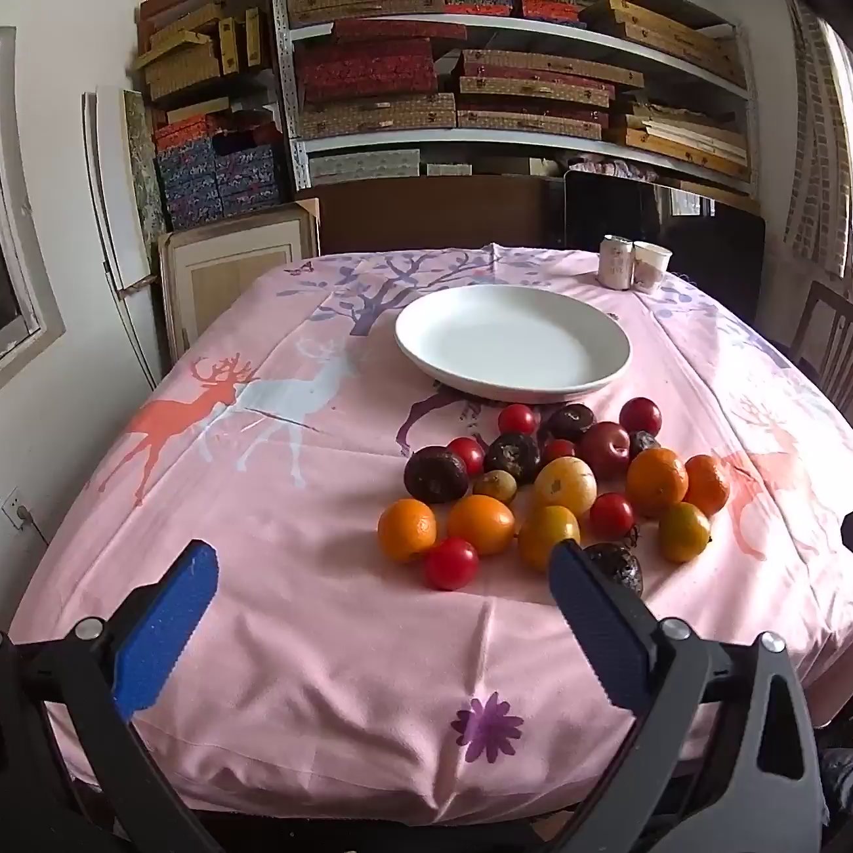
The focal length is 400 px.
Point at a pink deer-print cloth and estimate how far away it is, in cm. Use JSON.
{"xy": [331, 685], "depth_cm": 16.6}
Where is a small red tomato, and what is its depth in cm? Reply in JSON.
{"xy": [451, 563], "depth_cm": 20.4}
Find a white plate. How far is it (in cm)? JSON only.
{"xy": [495, 342], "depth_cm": 43.5}
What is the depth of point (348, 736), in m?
0.144
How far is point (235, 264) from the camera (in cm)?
131.4
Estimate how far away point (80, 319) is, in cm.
102.6
